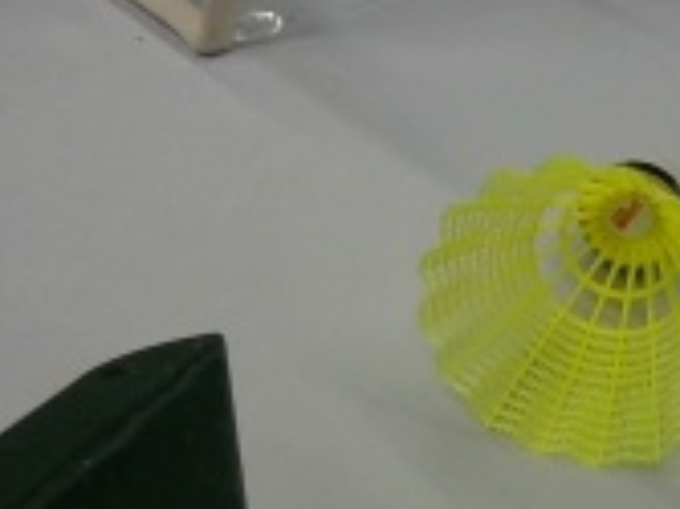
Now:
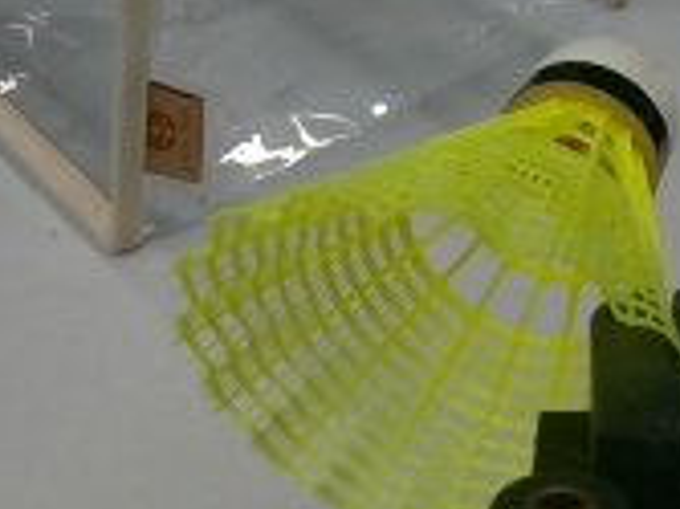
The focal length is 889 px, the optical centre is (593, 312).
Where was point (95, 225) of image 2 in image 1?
[183, 30]
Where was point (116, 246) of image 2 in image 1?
[203, 47]
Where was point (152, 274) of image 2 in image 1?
[241, 74]
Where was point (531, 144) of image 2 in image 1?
moved
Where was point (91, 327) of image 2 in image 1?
[175, 108]
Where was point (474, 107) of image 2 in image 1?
out of view
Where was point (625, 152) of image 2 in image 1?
moved
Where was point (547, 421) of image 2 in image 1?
on the gripper
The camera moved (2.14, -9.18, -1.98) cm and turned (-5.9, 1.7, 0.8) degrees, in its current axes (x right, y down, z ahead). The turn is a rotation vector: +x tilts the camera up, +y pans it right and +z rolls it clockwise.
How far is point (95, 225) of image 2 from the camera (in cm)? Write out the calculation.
Same point in image 1: (183, 30)
Lens distortion: small
Without the rotation = (183, 30) rotated by (5.9, -1.7, -0.8) degrees = (129, -73)
Shift in y = -73 - 225 = -298 px
Pixels from centre = -73 - 312 = -385 px
Depth = (focal length * move down - pixels from centre * move ahead) / shift = (889 * (-9.18) - (-385) * (-1.98)) / (-298) = (-8161.02 - 762.3) / (-298) = -8923.32 / (-298) = 29.9 cm
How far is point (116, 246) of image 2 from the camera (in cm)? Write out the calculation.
Same point in image 1: (203, 47)
Lens distortion: small
Without the rotation = (203, 47) rotated by (5.9, -1.7, -0.8) degrees = (151, -55)
Shift in y = -55 - 246 = -301 px
Pixels from centre = -55 - 312 = -367 px
Depth = (focal length * move down - pixels from centre * move ahead) / shift = (889 * (-9.18) - (-367) * (-1.98)) / (-301) = (-8161.02 - 726.66) / (-301) = -8887.68 / (-301) = 29.5 cm
